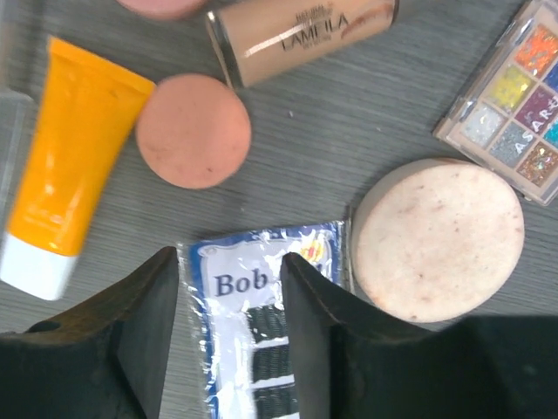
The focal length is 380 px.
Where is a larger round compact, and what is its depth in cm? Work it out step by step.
Position in the image: (437, 230)
Edge pixels: (351, 240), (523, 240)
Apparent size = 523 - 351 = 172 px
Real size ~ 9.1 cm
Distance = focal length * real size / apparent size = 380 * 9.1 / 172 = 20.1 cm
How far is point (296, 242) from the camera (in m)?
0.200
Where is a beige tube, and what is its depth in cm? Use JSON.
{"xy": [269, 34], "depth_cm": 14.2}
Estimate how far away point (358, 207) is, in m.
0.195
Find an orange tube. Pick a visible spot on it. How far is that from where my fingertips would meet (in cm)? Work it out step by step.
Where the fingertips would meet: pixel (228, 260), depth ~ 14.9 cm
Orange tube: pixel (95, 93), depth ~ 16.3 cm
Forward = object depth - fingertip depth = 16.3 - 14.9 = 1.4 cm
Right of the fingertips ~ -5.8 cm
Down from the fingertips ~ -7.0 cm
Straight-line distance = sqrt(forward**2 + right**2 + down**2) = sqrt(1.4**2 + (-5.8)**2 + (-7.0)**2) = 9.2 cm
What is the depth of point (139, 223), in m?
0.194
